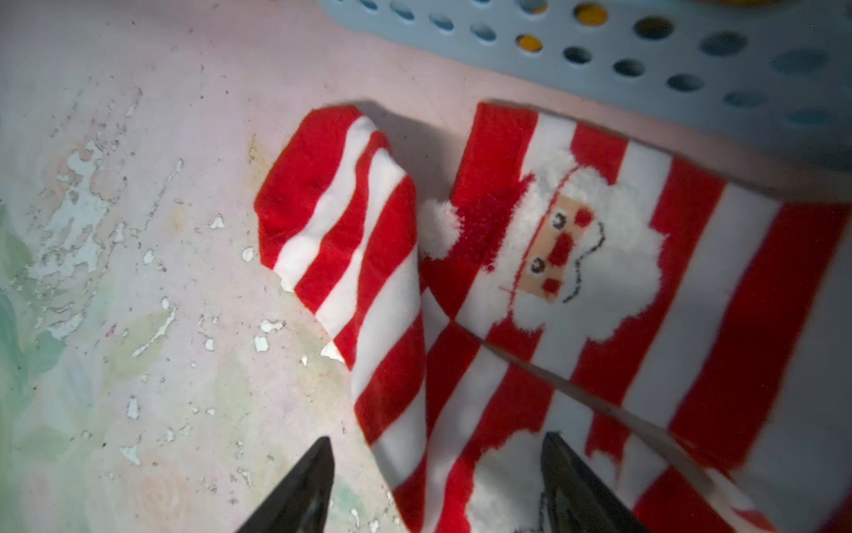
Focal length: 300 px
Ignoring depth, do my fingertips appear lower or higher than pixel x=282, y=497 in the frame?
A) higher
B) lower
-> A) higher
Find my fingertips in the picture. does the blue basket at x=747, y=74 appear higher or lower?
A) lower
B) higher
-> B) higher
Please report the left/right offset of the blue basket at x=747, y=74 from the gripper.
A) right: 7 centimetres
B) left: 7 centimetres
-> A) right: 7 centimetres
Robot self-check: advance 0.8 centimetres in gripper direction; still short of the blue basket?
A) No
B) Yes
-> B) Yes
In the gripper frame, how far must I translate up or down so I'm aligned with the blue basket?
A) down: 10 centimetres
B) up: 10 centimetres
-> B) up: 10 centimetres
